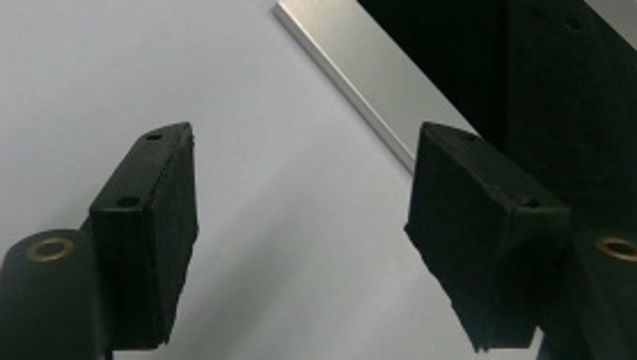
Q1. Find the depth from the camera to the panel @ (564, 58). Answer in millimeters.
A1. 216 mm

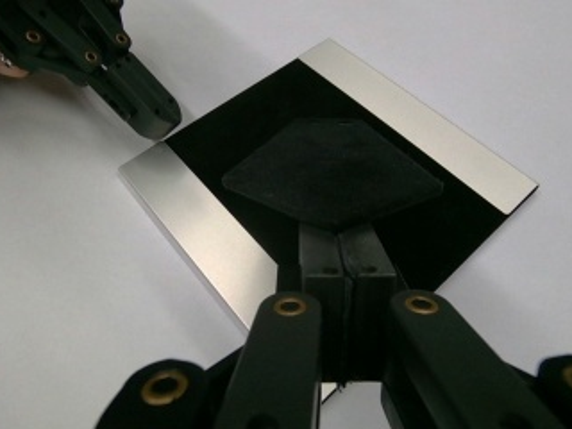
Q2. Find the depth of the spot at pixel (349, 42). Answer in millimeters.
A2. 261 mm

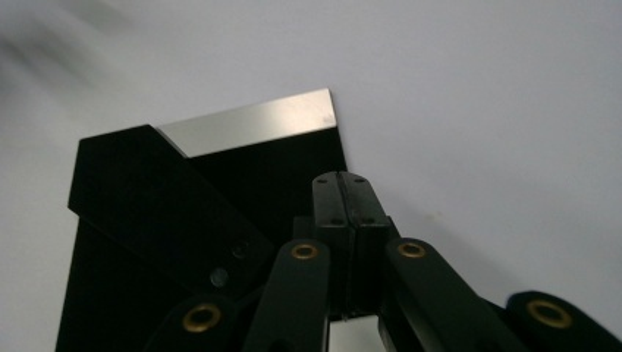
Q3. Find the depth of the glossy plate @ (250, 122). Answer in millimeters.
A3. 197 mm

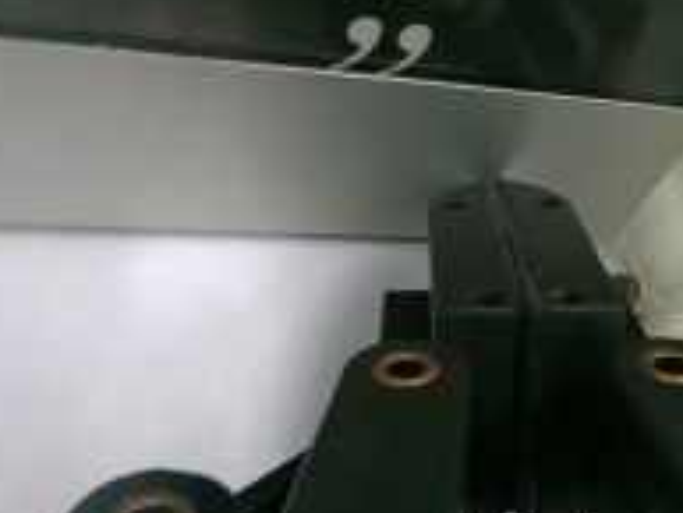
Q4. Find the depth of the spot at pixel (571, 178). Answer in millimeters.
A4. 122 mm

